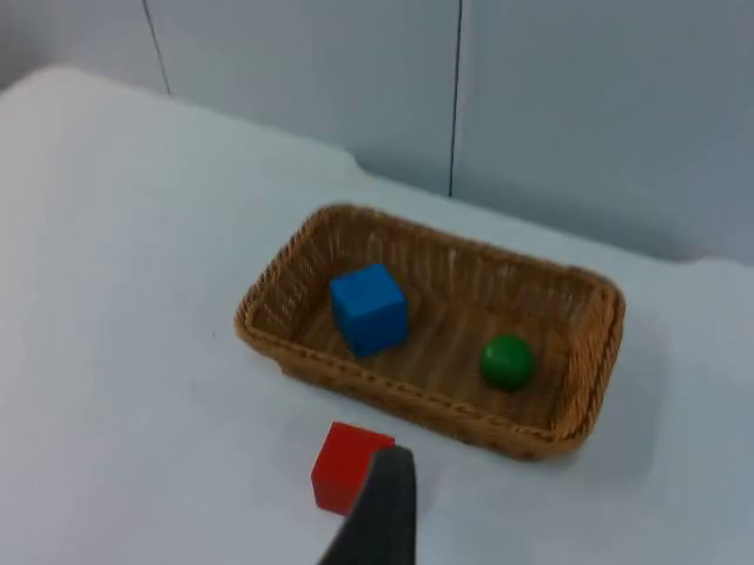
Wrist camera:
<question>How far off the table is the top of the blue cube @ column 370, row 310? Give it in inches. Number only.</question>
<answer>2.7</answer>
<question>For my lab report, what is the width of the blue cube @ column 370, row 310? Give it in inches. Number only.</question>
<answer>2.5</answer>
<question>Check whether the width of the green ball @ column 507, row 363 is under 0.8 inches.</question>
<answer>no</answer>
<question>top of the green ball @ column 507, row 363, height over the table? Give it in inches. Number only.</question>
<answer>2.1</answer>
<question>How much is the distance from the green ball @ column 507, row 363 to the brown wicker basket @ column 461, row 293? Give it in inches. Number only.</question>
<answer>4.4</answer>
